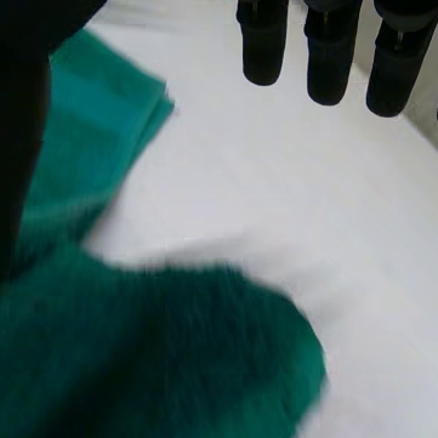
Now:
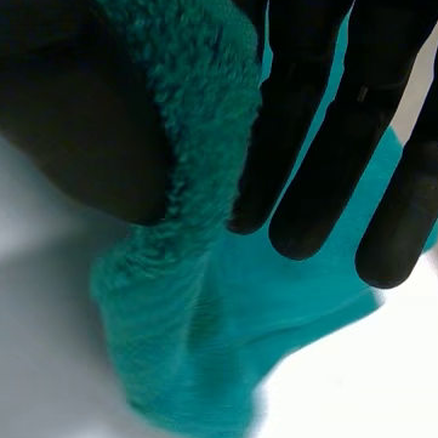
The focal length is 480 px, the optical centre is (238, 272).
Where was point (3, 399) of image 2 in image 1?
out of view
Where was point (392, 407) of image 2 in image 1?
out of view
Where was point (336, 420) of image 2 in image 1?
out of view
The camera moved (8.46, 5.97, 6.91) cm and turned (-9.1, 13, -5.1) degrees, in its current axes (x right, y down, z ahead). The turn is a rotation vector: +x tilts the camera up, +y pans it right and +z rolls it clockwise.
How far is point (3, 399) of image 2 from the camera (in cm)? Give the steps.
Same point in image 1: out of view, so can't triangulate
Estimated depth ~ 16.9 cm
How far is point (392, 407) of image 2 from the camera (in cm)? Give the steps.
Same point in image 1: out of view, so can't triangulate
Estimated depth ~ 35.6 cm
